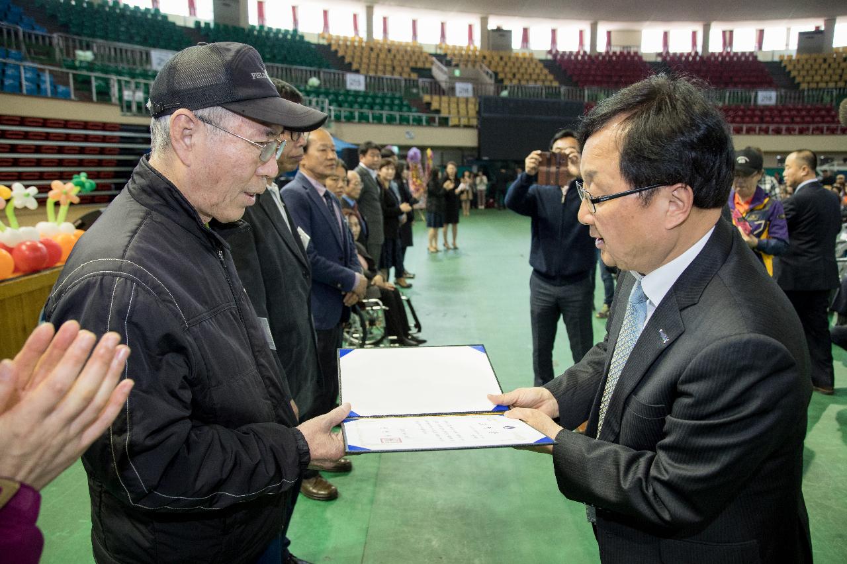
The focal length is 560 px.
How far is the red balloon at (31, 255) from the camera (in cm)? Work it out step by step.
Edges: (11, 254), (48, 254)
Actual size ≈ 23.7 cm
Apparent size = 48 - 11 = 37 px
Distance = focal length × actual size / apparent size = 560 × 23.7 / 37 = 358.7 cm
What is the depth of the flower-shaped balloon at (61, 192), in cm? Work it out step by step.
Edges: (48, 192), (78, 192)
Actual size ≈ 23.2 cm
Apparent size = 78 - 48 = 30 px
Distance = focal length × actual size / apparent size = 560 × 23.2 / 30 = 433.1 cm
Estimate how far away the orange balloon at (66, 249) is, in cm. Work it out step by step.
Edges: (64, 233), (64, 263)
Actual size ≈ 22.1 cm
Apparent size = 263 - 233 = 30 px
Distance = focal length × actual size / apparent size = 560 × 22.1 / 30 = 412.5 cm
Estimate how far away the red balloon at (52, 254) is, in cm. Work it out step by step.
Edges: (47, 238), (54, 267)
Actual size ≈ 21.0 cm
Apparent size = √((54 - 47)² + (267 - 238)²) = 30 px
Distance = focal length × actual size / apparent size = 560 × 21.0 / 30 = 392.0 cm
